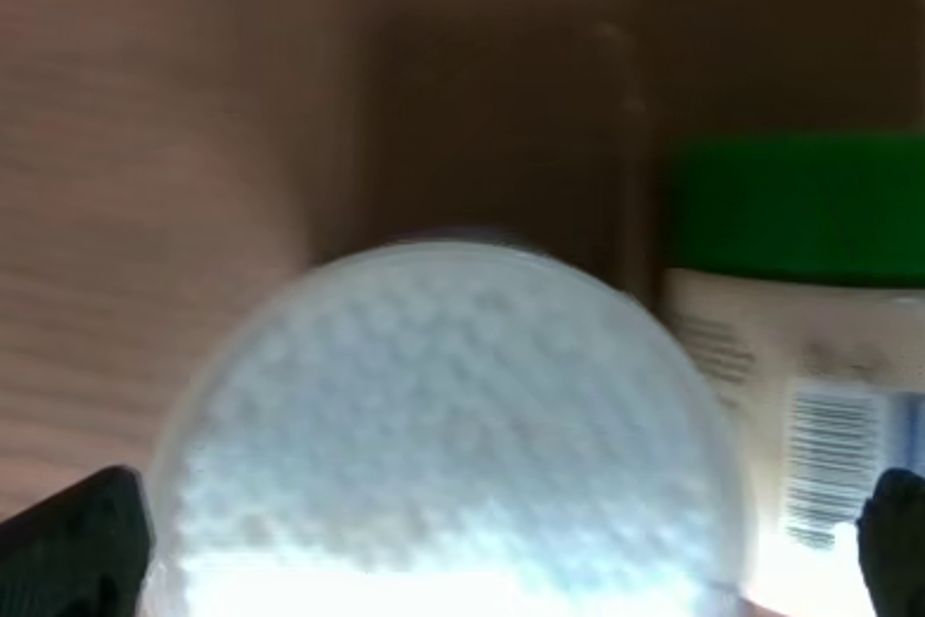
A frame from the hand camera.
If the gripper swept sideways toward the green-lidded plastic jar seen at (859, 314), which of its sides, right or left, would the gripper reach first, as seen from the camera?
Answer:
left
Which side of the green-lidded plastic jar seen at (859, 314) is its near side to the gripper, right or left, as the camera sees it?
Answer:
left
